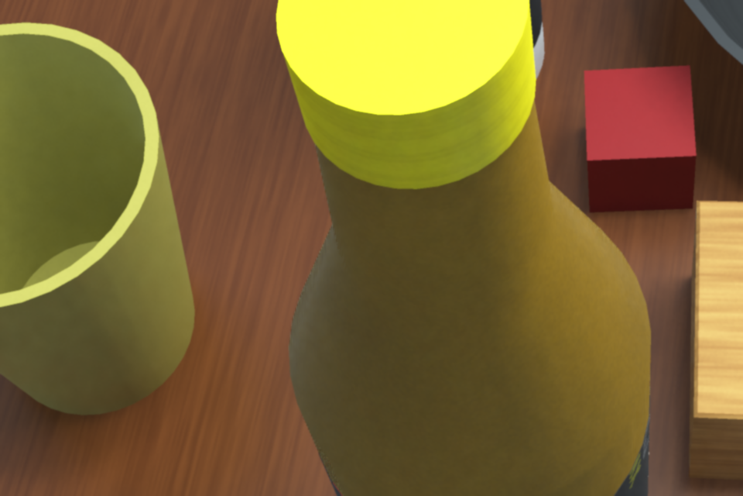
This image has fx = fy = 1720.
How much more distant than the surface at (351, 122) is the cup at pixel (66, 208) (mm)?
=> 248 mm
How much more distant than the surface at (515, 120) is the cube at pixel (640, 139) (mm)?
=> 217 mm
Could you estimate how far the surface at (700, 156) is from the camera (mm)?
=> 453 mm
